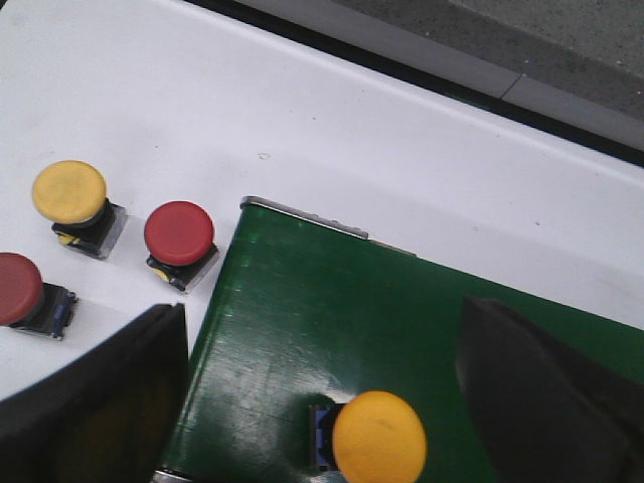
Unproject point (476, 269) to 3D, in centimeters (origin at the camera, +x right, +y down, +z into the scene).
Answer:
(12.1, 3.9, 39.0)

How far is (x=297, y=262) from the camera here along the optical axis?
11.52 inches

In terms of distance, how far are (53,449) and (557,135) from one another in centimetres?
47.8

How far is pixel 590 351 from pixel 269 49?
332mm

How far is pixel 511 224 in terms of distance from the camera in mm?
412

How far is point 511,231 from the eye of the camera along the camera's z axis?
0.409 meters

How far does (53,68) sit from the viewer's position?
384mm

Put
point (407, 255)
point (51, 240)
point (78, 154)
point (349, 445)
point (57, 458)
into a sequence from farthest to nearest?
point (78, 154) > point (51, 240) > point (407, 255) > point (349, 445) > point (57, 458)

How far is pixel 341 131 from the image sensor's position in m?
0.412

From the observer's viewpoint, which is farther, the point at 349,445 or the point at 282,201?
the point at 282,201

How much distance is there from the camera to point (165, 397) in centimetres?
10.1

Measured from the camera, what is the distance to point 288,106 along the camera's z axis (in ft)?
1.346

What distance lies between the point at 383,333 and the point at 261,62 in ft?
0.836

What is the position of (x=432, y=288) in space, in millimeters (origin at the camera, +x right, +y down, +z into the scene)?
(67, 42, 303)

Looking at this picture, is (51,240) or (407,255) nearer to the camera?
(407,255)

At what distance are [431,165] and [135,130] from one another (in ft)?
0.784

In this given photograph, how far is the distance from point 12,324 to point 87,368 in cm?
24.1

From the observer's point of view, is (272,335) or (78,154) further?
(78,154)

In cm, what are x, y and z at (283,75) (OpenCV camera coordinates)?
(-3.4, -12.2, 42.0)

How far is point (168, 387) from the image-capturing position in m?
0.103

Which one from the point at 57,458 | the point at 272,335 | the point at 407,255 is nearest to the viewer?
the point at 57,458

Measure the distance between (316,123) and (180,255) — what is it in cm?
18.3

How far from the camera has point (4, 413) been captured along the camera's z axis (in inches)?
2.67
